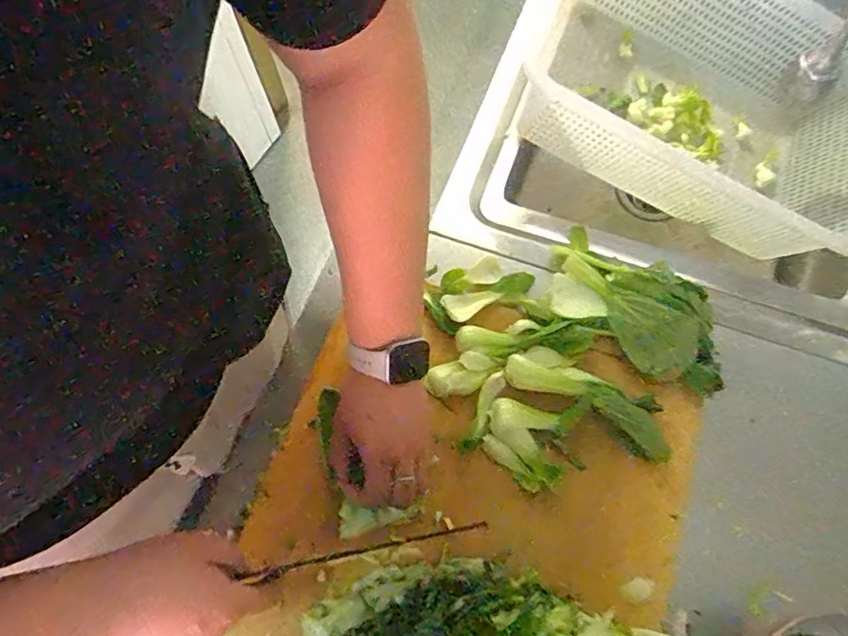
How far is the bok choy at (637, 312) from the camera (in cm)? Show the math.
Opposite edges: (577, 226), (708, 396)
Actual size ≈ 23.2 cm
Size in pixels = √((708 - 577)² + (396 - 226)²) = 215 px
Focal length ≈ 570 px
Depth = focal length · actual size / size in pixels = 570 · 23.2 / 215 = 61.5 cm
